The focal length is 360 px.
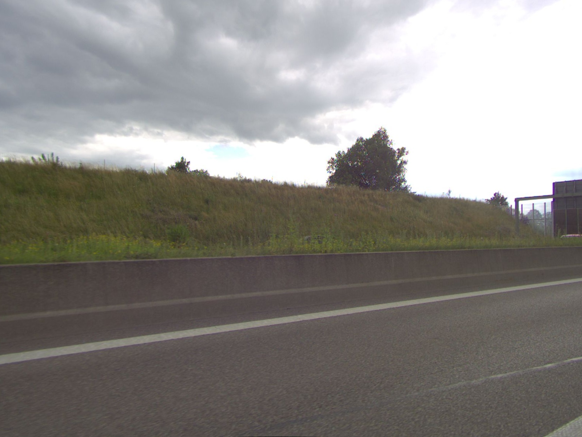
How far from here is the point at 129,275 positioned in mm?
5177

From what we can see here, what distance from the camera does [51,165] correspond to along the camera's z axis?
119ft

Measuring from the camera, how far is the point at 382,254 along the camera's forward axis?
26.1 ft

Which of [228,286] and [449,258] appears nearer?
[228,286]

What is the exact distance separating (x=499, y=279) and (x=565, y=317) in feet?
14.1

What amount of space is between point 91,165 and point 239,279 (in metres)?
39.7

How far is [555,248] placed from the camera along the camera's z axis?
1224 centimetres

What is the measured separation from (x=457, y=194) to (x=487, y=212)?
23.2 feet

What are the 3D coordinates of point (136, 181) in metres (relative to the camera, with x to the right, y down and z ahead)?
(-17.15, -3.96, 39.24)

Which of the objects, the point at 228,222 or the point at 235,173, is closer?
the point at 228,222

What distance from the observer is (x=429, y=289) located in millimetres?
8281

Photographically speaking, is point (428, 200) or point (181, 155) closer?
point (181, 155)

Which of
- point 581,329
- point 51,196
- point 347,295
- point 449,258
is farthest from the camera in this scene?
point 51,196

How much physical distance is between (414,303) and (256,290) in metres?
3.01

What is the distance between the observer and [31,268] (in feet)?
14.9

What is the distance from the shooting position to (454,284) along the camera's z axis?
8.99 m

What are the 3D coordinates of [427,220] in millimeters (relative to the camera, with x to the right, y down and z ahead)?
(21156, 256, 56329)

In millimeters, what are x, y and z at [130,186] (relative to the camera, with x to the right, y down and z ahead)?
(-17124, -3226, 37725)

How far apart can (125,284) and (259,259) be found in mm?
2221

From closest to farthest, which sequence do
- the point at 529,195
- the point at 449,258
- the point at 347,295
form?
the point at 347,295 < the point at 449,258 < the point at 529,195

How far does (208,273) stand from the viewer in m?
5.82

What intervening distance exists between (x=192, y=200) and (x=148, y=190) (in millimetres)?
4835

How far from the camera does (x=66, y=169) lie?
121 ft
